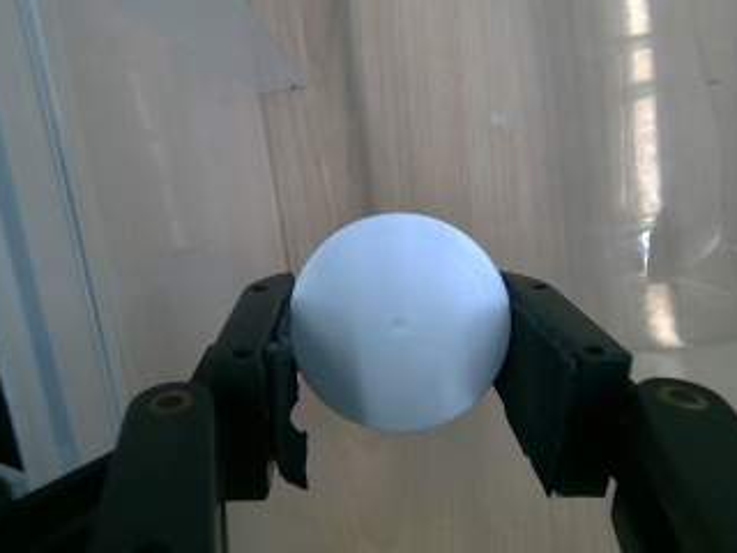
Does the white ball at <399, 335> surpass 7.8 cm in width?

No.

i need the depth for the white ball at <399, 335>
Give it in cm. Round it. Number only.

9

